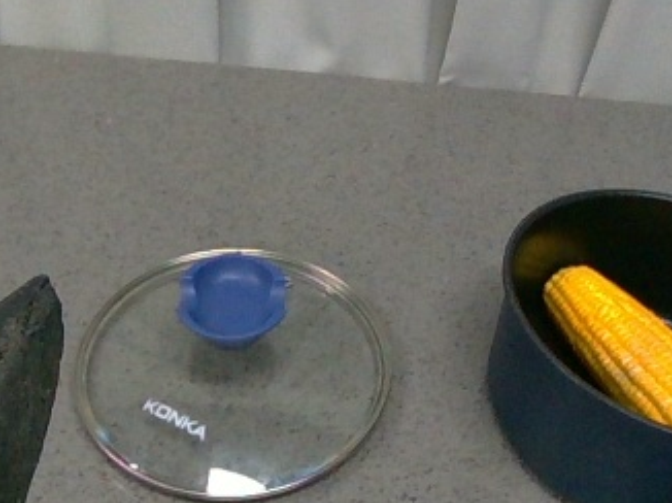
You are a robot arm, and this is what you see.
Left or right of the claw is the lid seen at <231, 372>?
My answer: left.

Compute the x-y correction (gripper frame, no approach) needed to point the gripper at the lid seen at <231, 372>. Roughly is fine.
Go 6 cm left and 26 cm down.

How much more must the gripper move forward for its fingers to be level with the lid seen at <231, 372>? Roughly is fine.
Around 25 cm to go.

